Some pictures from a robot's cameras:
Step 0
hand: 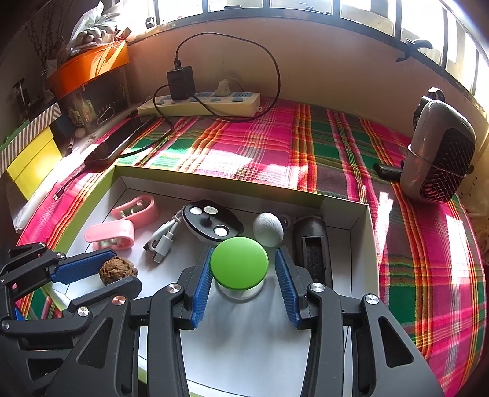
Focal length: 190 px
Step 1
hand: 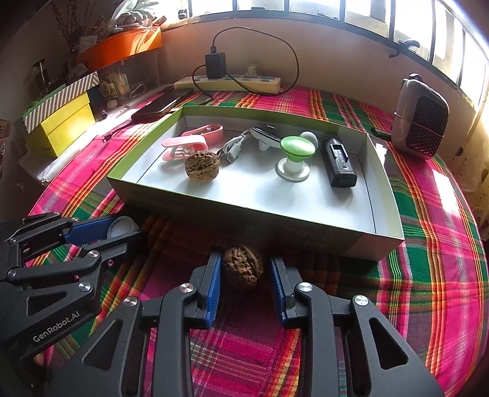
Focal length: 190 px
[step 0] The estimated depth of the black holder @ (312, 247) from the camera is 11.5 cm.
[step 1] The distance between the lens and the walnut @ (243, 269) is 10.0 cm.
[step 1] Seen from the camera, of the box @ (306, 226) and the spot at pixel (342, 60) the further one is the spot at pixel (342, 60).
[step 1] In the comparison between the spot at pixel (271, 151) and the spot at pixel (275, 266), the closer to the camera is the spot at pixel (275, 266).
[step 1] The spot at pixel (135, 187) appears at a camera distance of 12.9 cm.
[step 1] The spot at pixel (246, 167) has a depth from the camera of 18.7 cm.
